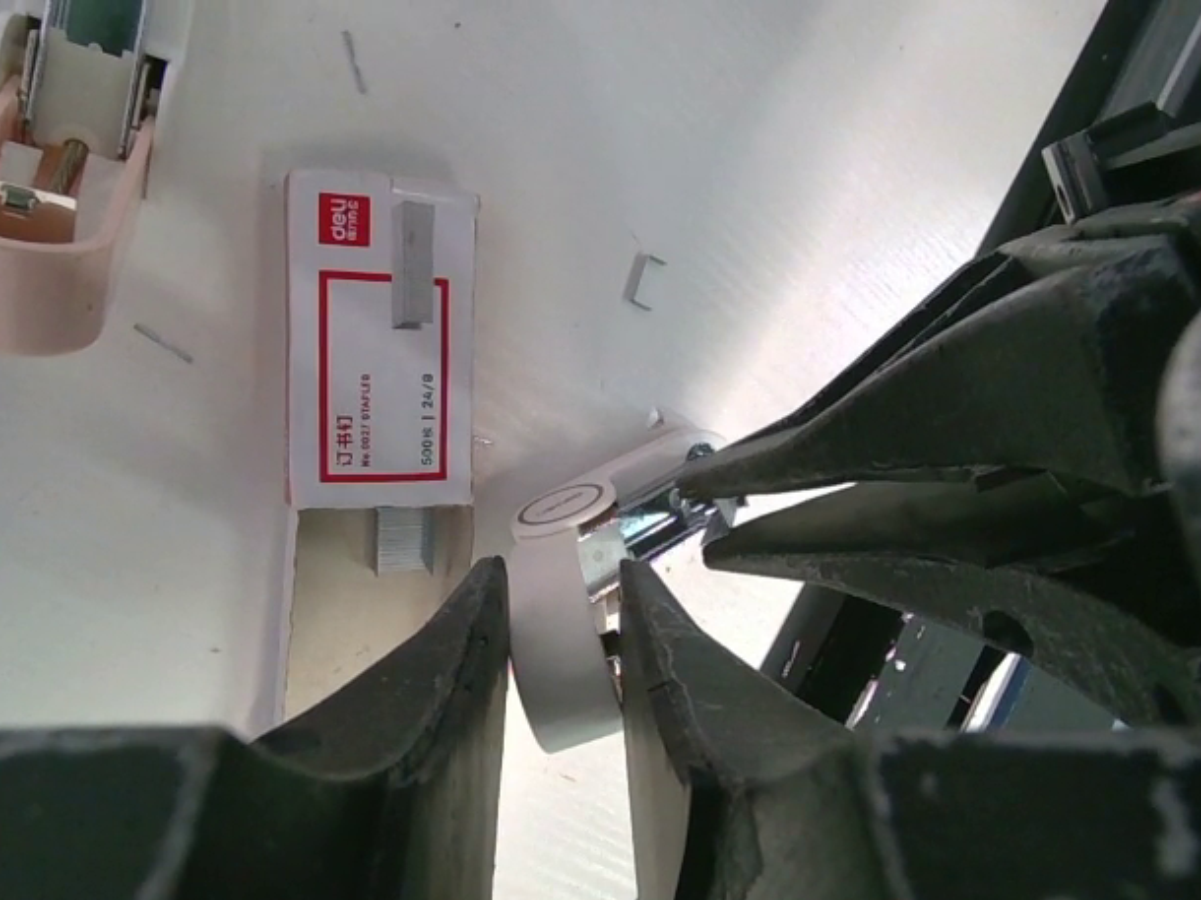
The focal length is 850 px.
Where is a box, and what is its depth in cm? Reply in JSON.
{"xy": [380, 231], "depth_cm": 17.2}
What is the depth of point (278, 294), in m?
0.178
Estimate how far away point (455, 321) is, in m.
0.181
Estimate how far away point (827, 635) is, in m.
0.262
